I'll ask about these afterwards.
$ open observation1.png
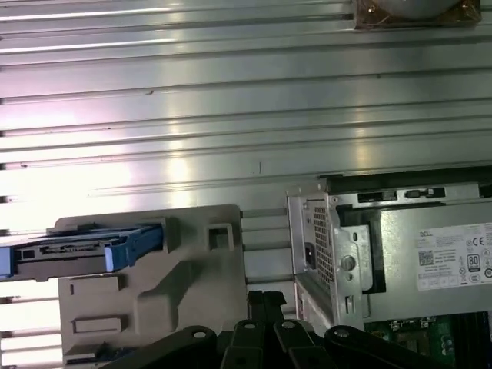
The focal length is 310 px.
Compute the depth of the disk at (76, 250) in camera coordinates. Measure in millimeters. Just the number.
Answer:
210
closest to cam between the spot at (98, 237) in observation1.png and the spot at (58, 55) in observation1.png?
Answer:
spot at (98, 237) in observation1.png
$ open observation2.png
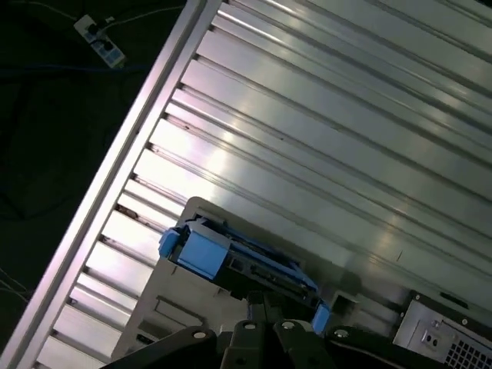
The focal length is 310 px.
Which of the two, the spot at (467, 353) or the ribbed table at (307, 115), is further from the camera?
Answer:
ribbed table at (307, 115)
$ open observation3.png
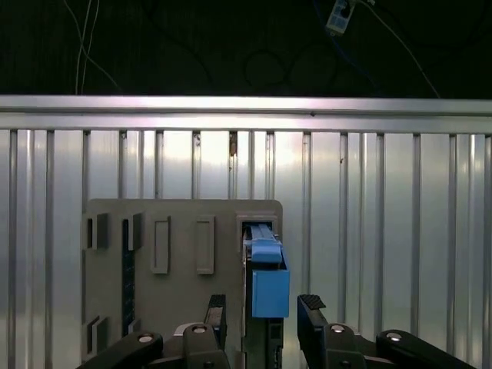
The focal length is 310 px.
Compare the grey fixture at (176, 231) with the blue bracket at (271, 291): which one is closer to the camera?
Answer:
blue bracket
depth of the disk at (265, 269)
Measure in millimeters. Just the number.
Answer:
172
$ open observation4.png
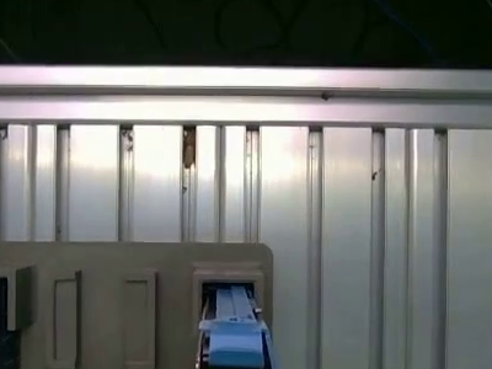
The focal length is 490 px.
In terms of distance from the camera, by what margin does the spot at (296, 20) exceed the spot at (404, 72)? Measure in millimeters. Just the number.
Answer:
848
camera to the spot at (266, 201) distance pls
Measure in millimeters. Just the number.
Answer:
310
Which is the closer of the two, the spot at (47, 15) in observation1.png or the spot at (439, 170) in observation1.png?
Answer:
spot at (439, 170) in observation1.png
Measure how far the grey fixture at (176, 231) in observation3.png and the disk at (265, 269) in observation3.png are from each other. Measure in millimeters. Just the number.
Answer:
169
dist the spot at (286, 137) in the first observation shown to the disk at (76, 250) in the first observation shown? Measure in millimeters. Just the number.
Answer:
257
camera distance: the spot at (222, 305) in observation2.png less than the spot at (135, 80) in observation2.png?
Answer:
yes
